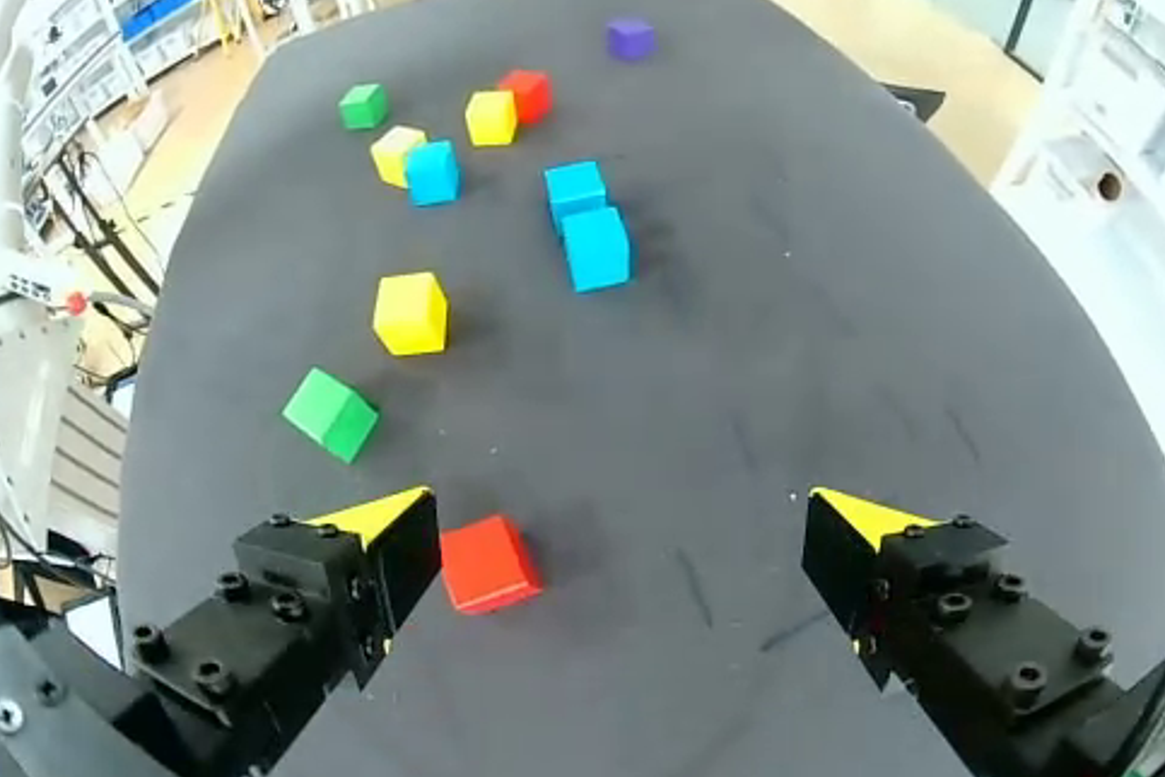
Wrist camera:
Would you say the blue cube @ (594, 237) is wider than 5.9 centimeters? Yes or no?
No
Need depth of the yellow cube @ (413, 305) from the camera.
Roughly 23.3 centimeters
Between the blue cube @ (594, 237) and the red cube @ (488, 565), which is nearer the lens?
The red cube
